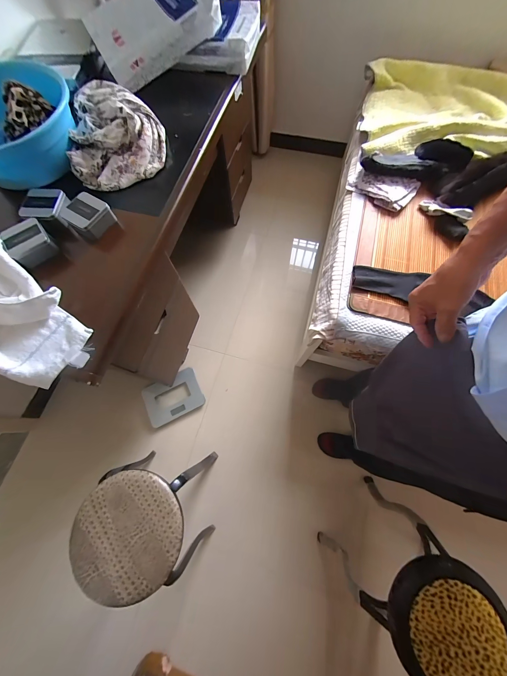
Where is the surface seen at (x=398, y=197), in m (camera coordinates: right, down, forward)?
(0.561, -0.545, 0.938)

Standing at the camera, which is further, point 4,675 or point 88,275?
point 4,675

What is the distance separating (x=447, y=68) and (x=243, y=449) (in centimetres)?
226.5

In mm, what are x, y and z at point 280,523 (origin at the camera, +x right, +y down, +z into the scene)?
(135, 945, 1232)

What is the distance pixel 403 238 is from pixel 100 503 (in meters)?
1.31

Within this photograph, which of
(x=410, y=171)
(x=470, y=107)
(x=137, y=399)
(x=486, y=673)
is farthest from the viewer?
(x=137, y=399)

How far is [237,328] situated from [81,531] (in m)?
2.09

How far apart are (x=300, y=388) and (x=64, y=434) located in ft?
4.92

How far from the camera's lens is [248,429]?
1.63m

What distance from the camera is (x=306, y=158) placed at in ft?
6.15

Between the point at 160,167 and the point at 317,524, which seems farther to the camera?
the point at 317,524

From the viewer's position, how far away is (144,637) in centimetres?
85.7

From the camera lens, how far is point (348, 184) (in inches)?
41.15

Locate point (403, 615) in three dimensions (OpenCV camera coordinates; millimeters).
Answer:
(358, 661, 577)

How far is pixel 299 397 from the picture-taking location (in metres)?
1.73

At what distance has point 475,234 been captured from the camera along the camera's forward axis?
309 millimetres

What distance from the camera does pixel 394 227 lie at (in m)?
0.94

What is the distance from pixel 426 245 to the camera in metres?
0.88

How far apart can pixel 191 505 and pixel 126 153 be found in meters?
1.45

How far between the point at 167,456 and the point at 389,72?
216.5 centimetres

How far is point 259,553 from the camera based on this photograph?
111.0cm

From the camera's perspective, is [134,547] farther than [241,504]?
No

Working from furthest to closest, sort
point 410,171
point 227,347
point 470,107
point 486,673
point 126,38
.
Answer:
point 227,347, point 470,107, point 410,171, point 126,38, point 486,673
